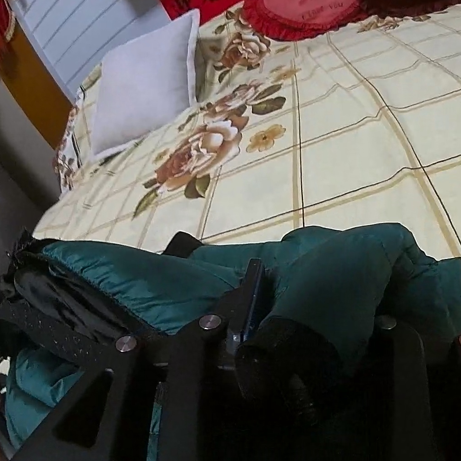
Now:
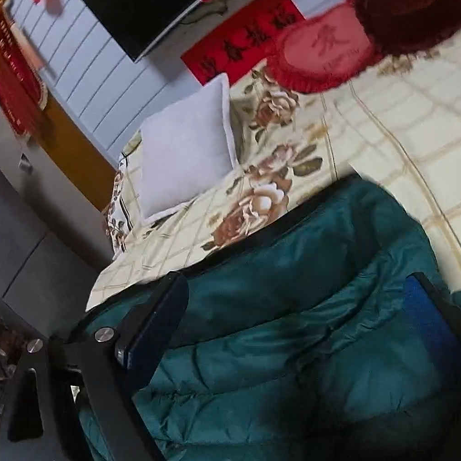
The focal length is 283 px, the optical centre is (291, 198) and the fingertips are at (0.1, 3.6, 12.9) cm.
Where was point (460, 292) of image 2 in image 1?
[443, 259]
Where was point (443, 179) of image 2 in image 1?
[424, 131]
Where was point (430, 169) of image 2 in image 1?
[409, 119]
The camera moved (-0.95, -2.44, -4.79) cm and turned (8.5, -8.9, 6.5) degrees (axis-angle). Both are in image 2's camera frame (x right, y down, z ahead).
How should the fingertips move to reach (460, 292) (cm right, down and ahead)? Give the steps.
In image 1: (443, 259)
Lens distortion: too large to triangulate
Estimated depth ≈ 16.6 cm
Right of the camera ≈ 12.0 cm
Down from the camera ≈ 6.7 cm
From the fingertips = (right, down, depth) − fingertips = (12.0, 6.7, 16.6) − (0.1, 3.6, 12.9) = (11.9, 3.1, 3.7) cm
Would closing now pinch that exact spot? no
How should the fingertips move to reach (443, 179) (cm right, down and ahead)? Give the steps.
In image 1: (424, 131)
Lens distortion: too large to triangulate
Estimated depth ≈ 27.2 cm
Right of the camera ≈ 16.3 cm
Down from the camera ≈ -2.0 cm
From the fingertips = (right, down, depth) − fingertips = (16.3, -2.0, 27.2) − (0.1, 3.6, 12.9) = (16.2, -5.6, 14.3) cm
Would closing now pinch that exact spot? no
